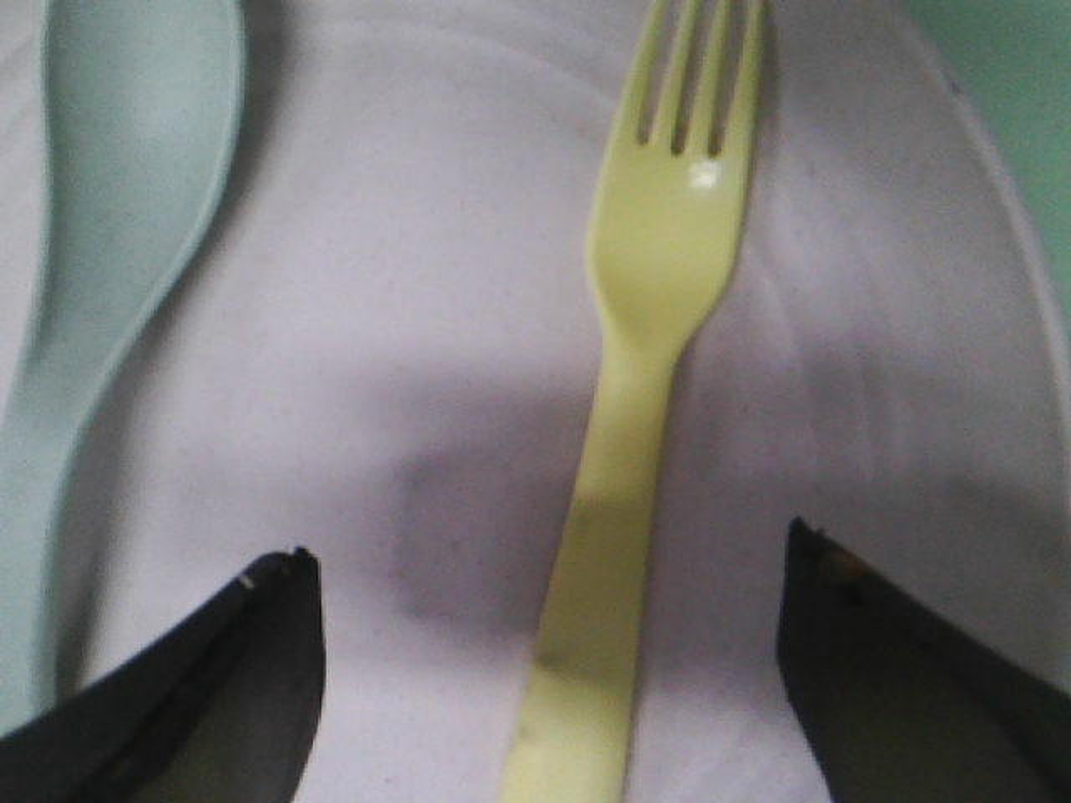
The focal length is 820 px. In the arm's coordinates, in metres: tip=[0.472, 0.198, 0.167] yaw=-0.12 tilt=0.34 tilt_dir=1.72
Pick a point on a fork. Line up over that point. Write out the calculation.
Fork: at (645, 419)
Spot straight below the gripper: (563, 561)
Offset right in the image ≈ 0.014 m
Offset up in the image ≈ 0.024 m
Image right, in the arm's axes = (cos(yaw), sin(yaw)) = (cos(-0.12), sin(-0.12)) = (0.993, -0.120)
Image up, in the arm's axes = (-sin(yaw), cos(yaw)) = (0.120, 0.993)
Move = offset right × image right + offset up × image up = 0.014 × (0.993, -0.120) + 0.024 × (0.120, 0.993) = (0.017, 0.022) m
New position = tip + move = (0.472, 0.198) + (0.017, 0.022) = (0.489, 0.220) m
Distance to move = √(0.017² + 0.022²) = 0.028 m
Already lined up (within 0.02 m)? 0.028 ≥ 0.02, so no
